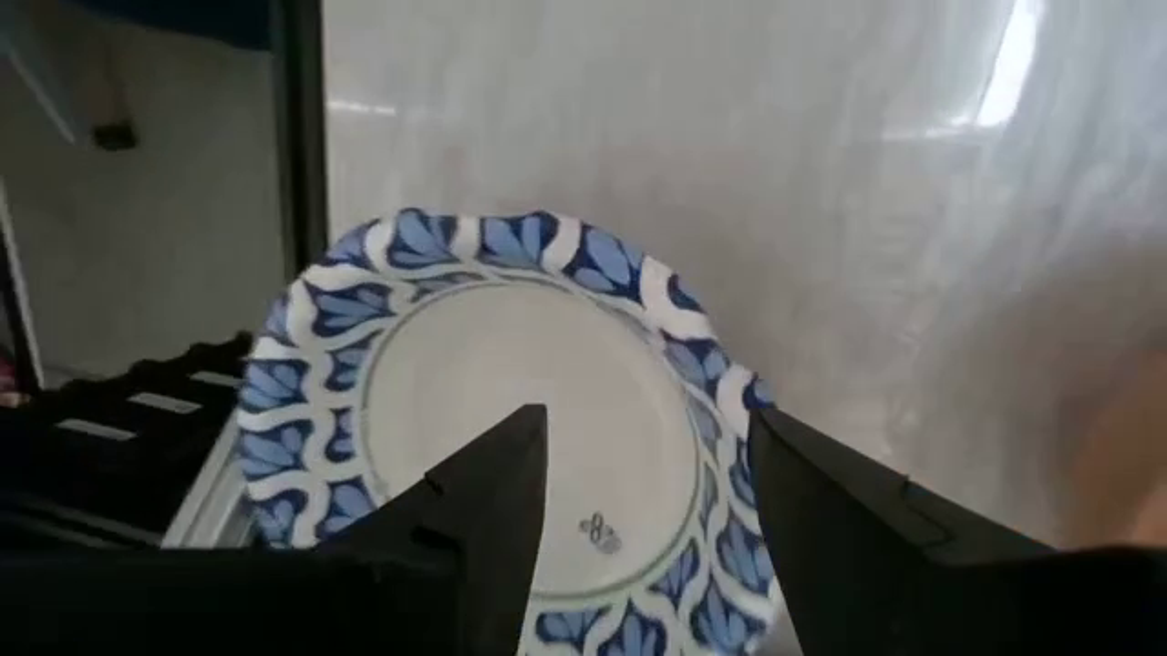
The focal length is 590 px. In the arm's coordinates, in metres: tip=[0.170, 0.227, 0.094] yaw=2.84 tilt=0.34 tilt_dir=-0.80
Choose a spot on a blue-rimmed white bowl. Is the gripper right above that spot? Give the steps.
Blue-rimmed white bowl: at (493, 365)
Spot straight below the gripper: (700, 340)
Gap right in the picture: about -0.064 m
Gap up in the picture: about -0.009 m
Picture right, in the arm's axes = (cos(yaw), sin(yaw)) = (cos(2.84), sin(2.84)) = (-0.955, 0.297)
Picture up, in the arm's axes = (-sin(yaw), cos(yaw)) = (-0.297, -0.955)
Move = gap right * picture right + gap up * picture up = -0.064 * (-0.955, 0.297) + (-0.009) * (-0.297, -0.955) = (0.064, -0.010) m
Goal = tip + move = (0.170, 0.227) + (0.064, -0.010) = (0.234, 0.217) m
Distance to move = sqrt(0.064^2 + (-0.010)^2) = 0.065 m
Lined up (within 0.02 m)? 0.065 >= 0.02, so no
